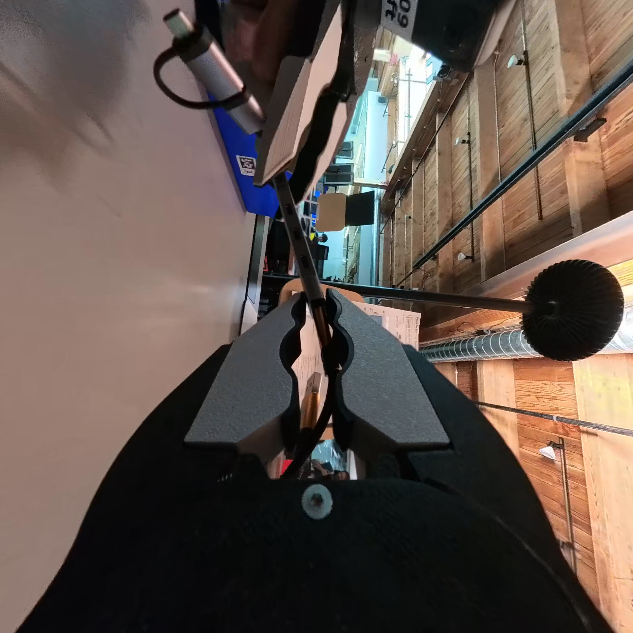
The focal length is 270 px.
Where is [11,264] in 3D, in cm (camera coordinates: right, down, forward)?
(-14.7, -2.5, 12.8)

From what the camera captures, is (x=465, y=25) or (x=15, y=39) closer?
(x=15, y=39)

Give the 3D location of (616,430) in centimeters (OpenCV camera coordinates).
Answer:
(191.9, 72.6, 169.7)

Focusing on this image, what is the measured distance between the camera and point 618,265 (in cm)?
175.7

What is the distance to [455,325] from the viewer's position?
12.052ft

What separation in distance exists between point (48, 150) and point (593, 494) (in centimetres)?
315.5

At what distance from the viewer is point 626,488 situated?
189.1 cm

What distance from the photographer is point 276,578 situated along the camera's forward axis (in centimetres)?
4.1

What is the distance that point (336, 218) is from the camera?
2107mm

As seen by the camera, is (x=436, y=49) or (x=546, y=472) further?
(x=546, y=472)

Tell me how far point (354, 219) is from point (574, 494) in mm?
3193

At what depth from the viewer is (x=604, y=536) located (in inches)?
73.20

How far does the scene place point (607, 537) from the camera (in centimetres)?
184.6

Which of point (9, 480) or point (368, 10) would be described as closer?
point (9, 480)

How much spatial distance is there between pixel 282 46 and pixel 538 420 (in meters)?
3.861

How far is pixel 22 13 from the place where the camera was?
12.3 centimetres

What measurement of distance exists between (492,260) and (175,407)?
4316 mm

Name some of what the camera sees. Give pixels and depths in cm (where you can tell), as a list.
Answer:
- blue bin [247, 164]: 42.2 cm
- slim grey USB hub [298, 236]: 14.0 cm
- copper-coloured plug [311, 394]
